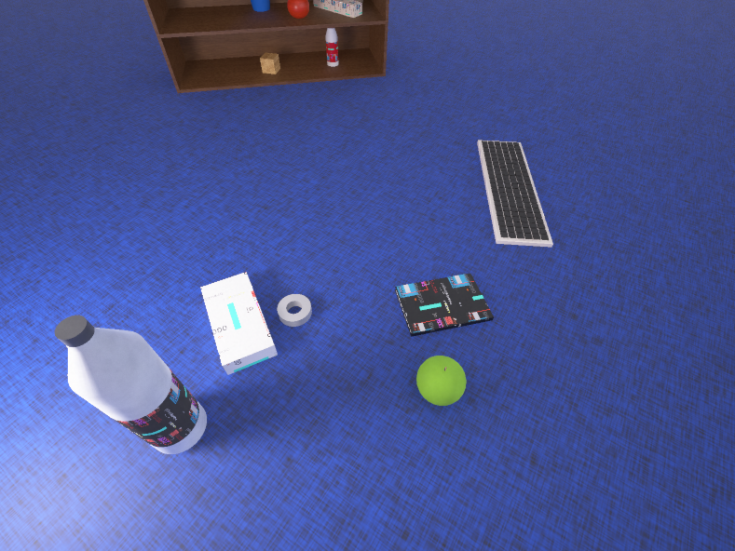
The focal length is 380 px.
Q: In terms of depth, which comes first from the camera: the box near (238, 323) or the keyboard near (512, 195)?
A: box
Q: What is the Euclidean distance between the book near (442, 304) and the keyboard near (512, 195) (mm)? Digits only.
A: 414
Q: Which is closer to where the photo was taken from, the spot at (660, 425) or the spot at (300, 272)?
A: spot at (660, 425)
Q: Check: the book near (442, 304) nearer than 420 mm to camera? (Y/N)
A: N
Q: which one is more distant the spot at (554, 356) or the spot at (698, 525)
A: spot at (554, 356)
